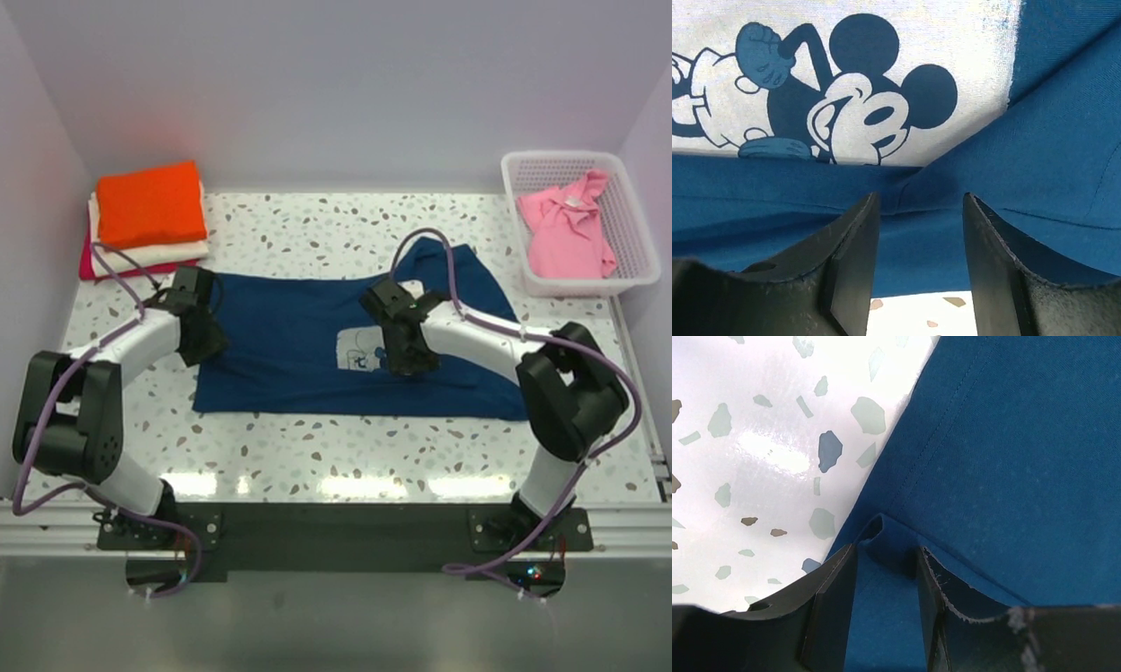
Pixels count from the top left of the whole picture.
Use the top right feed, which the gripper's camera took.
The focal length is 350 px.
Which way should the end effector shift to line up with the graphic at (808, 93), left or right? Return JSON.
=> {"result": "left"}
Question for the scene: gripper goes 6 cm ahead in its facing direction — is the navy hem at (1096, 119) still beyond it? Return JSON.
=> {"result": false}
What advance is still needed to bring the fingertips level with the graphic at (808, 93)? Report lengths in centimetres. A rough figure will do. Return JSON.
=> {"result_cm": 3}
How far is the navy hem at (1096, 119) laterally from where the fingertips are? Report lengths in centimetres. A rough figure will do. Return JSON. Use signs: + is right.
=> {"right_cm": 8}
